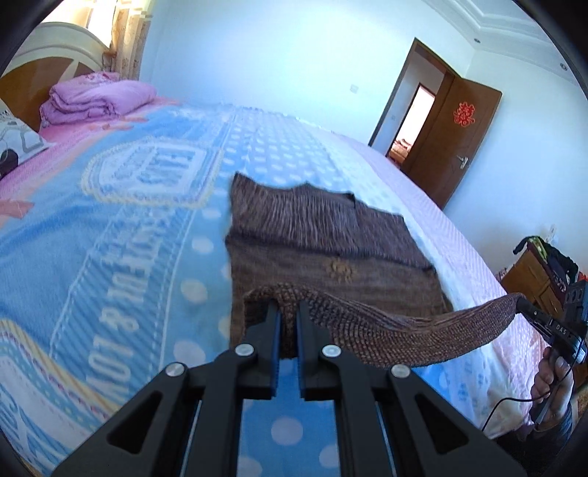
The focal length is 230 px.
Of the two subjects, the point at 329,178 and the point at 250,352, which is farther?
the point at 329,178

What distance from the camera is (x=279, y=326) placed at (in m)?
0.097

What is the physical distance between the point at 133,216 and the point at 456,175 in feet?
8.998

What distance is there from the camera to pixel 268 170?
1.711 ft

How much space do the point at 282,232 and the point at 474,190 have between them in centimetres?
247.8

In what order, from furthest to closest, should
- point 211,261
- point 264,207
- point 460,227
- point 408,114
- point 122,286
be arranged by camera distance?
1. point 408,114
2. point 460,227
3. point 264,207
4. point 211,261
5. point 122,286

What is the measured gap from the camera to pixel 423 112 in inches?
133.26

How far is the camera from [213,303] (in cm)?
22.3

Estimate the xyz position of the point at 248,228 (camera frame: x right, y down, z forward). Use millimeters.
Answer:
(-54, -31, 309)

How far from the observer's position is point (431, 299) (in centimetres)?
33.4

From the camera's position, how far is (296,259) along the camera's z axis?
313 mm

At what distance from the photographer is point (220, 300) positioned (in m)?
0.229

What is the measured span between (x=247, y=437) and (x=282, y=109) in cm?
236.3

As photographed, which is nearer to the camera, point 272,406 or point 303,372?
point 303,372

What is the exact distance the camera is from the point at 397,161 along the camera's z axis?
419.6 cm

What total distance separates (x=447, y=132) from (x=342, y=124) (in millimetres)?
1336

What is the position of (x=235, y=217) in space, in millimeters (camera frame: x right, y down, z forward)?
(-79, -50, 333)

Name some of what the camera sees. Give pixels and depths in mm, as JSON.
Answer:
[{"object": "bed", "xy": [110, 235], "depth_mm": 229}]
